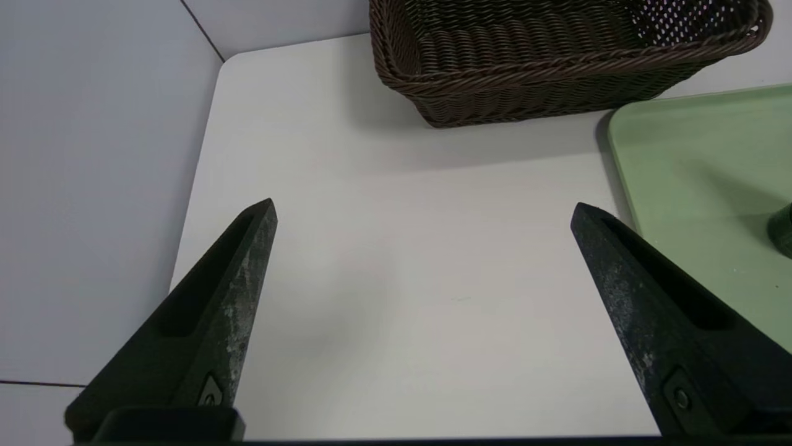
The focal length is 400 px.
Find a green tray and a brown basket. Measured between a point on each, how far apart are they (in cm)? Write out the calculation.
Green tray: pixel (702, 146), depth ≈ 35.8 cm
Brown basket: pixel (521, 65), depth ≈ 30.4 cm
Difference across the image ≈ 18.9 cm
Depth difference = 35.8 - 30.4 = 5.4 cm
Straight-line distance = sqrt(difference across the image^2 + depth difference^2) = sqrt(18.9^2 + 5.4^2) = 19.7 cm
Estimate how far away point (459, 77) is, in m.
0.309
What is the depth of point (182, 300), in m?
0.081
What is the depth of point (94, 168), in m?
0.328
